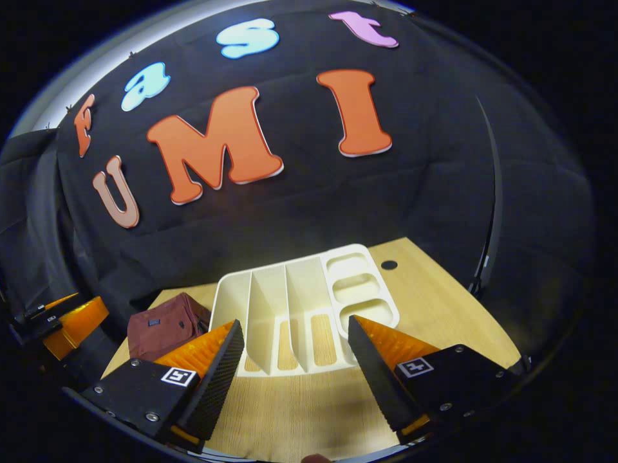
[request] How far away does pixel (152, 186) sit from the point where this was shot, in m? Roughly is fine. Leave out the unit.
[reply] 0.49
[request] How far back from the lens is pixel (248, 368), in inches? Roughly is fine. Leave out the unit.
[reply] 14
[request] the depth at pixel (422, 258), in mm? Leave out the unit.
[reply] 600
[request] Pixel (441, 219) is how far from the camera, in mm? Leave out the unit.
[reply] 655
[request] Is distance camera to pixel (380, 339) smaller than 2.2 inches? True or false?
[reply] False.
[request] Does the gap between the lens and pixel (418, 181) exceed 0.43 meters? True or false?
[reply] True.
